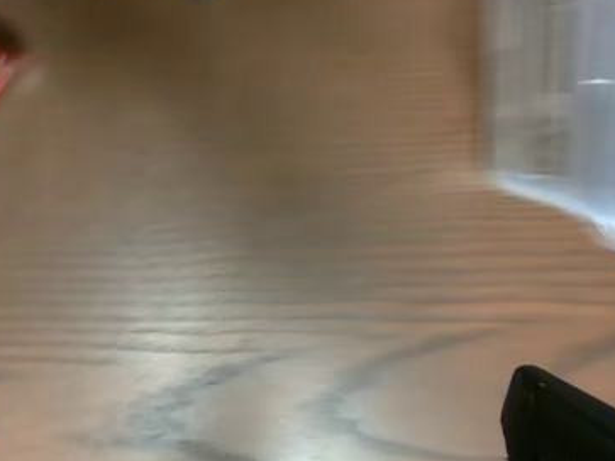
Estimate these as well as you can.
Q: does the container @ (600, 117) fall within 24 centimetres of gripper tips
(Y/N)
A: Y.
